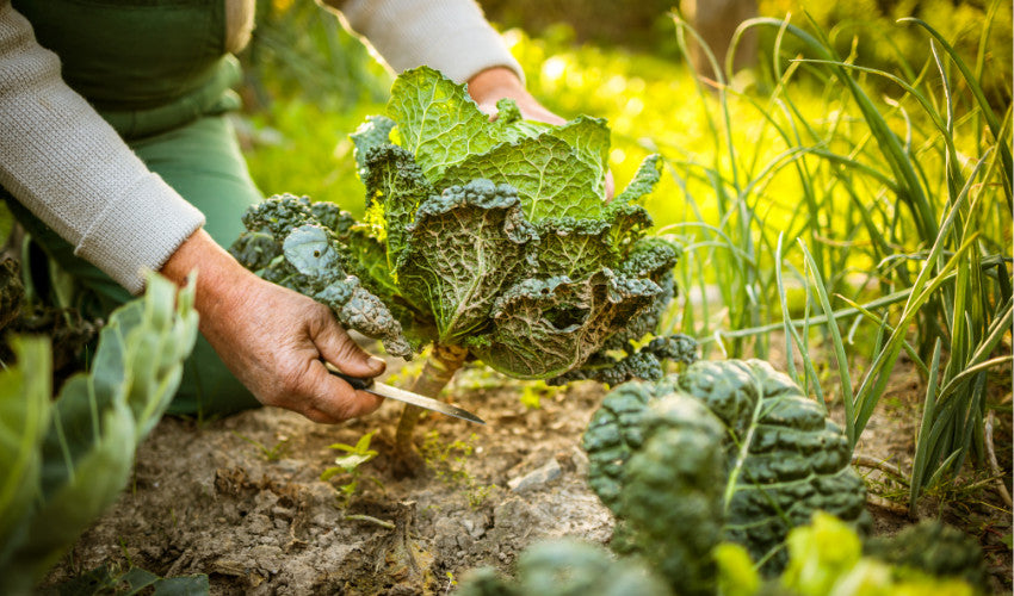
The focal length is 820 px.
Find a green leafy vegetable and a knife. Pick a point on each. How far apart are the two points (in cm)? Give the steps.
Green leafy vegetable: at (483, 242), depth ≈ 58.7 cm
Knife: at (403, 395), depth ≈ 64.2 cm
Offset in the image plane ≈ 13.2 cm
Depth offset = 64.2 - 58.7 = 5.5 cm
Straight-line distance = √(offset in the image plane² + depth offset²) = √(13.2² + 5.5²) = 14.3 cm
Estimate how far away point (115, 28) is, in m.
0.804
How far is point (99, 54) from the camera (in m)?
0.817
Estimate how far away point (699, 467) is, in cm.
40.6
